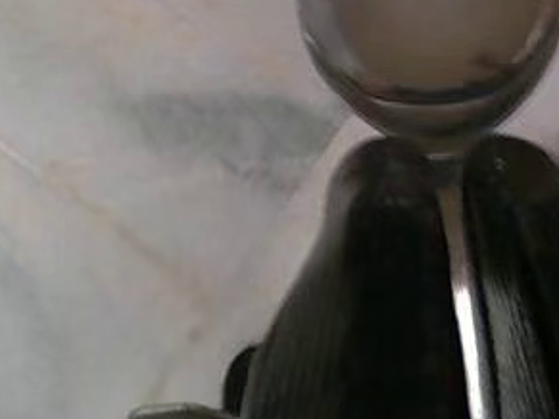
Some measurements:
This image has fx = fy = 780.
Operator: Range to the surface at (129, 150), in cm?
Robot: 70.0 cm
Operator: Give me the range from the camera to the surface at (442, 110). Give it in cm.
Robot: 10.0 cm
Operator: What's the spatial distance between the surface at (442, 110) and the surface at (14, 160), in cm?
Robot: 66.2 cm
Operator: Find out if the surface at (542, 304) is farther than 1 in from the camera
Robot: Yes
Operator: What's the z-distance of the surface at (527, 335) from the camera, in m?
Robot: 0.064 m
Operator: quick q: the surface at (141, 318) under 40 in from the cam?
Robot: Yes
